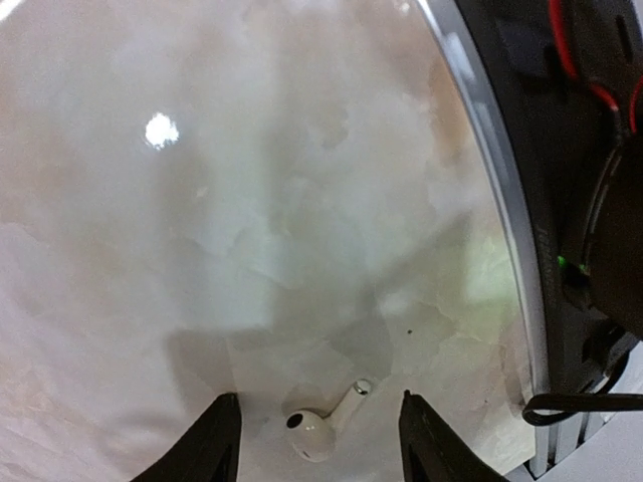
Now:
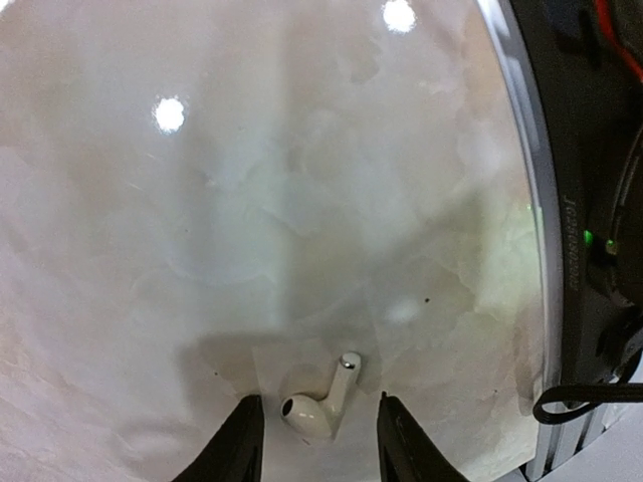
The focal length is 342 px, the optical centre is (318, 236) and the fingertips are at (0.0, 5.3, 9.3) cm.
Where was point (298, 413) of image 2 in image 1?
[305, 427]
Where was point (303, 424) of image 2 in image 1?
[307, 437]
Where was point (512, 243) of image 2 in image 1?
[488, 273]
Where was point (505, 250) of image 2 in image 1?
[482, 280]
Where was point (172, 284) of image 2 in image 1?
[177, 335]
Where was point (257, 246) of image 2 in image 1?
[250, 299]
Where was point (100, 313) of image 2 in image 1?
[115, 362]
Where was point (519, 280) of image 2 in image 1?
[499, 304]
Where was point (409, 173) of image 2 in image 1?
[384, 224]
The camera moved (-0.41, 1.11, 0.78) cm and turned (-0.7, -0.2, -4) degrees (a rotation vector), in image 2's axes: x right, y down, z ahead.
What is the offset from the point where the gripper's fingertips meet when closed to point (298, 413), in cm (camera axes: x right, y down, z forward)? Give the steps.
Same point in image 1: (305, 427)
Lens distortion: too large to triangulate
Estimated depth ≈ 8.9 cm
Right of the camera ≈ -0.6 cm
Down from the camera ≈ 5.1 cm
Offset = (right, down, depth) - fingertips = (-0.6, 5.1, 8.9) - (0.0, 5.3, 9.3) = (-0.6, -0.2, -0.4) cm
Would the fingertips close on that exact spot? yes
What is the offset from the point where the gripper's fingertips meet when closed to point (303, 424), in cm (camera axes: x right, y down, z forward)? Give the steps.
Same point in image 1: (307, 437)
Lens distortion: too large to triangulate
Estimated depth ≈ 8.9 cm
Right of the camera ≈ -0.4 cm
Down from the camera ≈ 5.4 cm
Offset = (right, down, depth) - fingertips = (-0.4, 5.4, 8.9) - (0.0, 5.3, 9.3) = (-0.4, 0.1, -0.4) cm
Would the fingertips close on that exact spot? yes
